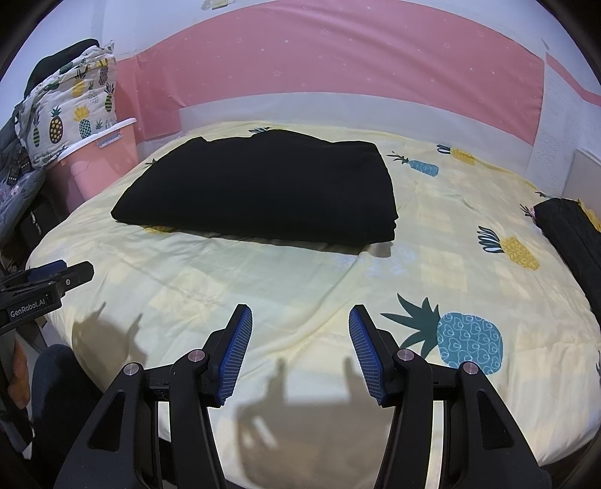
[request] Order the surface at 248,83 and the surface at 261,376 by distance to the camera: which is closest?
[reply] It looks like the surface at 261,376 is nearer.
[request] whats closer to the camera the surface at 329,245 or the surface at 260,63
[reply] The surface at 329,245 is nearer the lens.
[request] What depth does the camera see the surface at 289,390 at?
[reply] Maybe 159 millimeters.
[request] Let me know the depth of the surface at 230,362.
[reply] Close to 79 millimeters.
